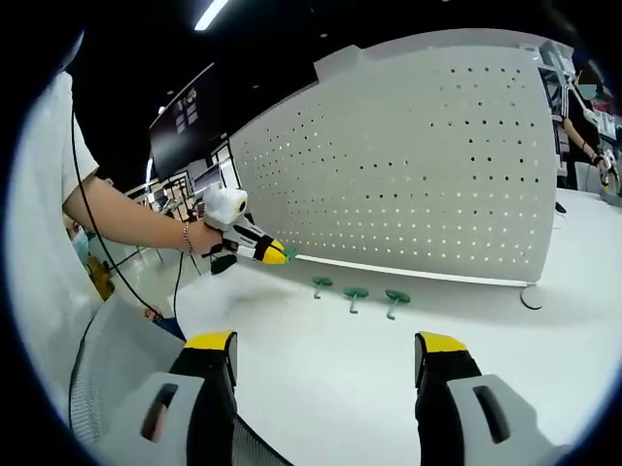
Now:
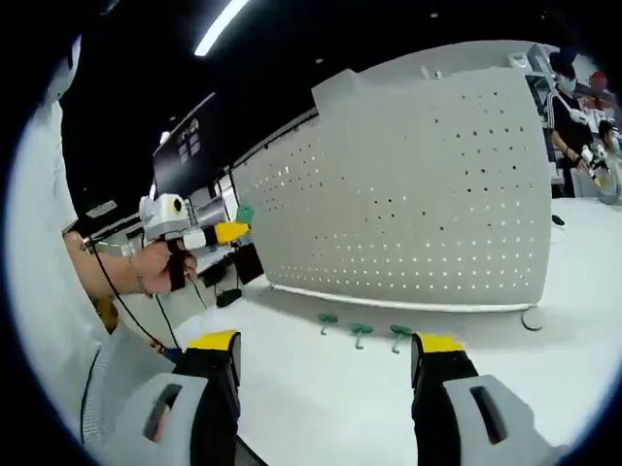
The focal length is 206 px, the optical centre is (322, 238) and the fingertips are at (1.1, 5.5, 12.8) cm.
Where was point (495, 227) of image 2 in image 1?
[497, 199]
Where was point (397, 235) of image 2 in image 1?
[396, 201]
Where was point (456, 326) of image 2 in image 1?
[454, 296]
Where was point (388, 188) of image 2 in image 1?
[388, 153]
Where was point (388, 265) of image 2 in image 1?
[386, 230]
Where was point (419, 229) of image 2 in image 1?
[419, 194]
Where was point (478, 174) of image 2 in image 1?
[482, 146]
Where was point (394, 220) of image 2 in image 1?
[393, 185]
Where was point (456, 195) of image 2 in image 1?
[458, 164]
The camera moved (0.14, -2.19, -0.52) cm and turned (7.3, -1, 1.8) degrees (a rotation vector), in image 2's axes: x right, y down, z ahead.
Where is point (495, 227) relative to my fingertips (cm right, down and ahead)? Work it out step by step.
In image 1: (497, 199)
Lens distortion: too large to triangulate
Estimated depth ≈ 22.2 cm
Right of the camera ≈ 25.2 cm
Down from the camera ≈ -1.6 cm
From the fingertips = (right, down, depth) − fingertips = (25.2, -1.6, 22.2) − (1.1, 5.5, 12.8) = (24.1, -7.1, 9.4) cm
Between the fingers? no
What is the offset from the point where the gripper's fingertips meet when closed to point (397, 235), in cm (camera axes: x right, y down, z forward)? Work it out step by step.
In image 1: (396, 201)
Lens distortion: too large to triangulate
Estimated depth ≈ 33.0 cm
Right of the camera ≈ 12.5 cm
Down from the camera ≈ -0.6 cm
From the fingertips = (right, down, depth) − fingertips = (12.5, -0.6, 33.0) − (1.1, 5.5, 12.8) = (11.4, -6.1, 20.2) cm
Between the fingers? no
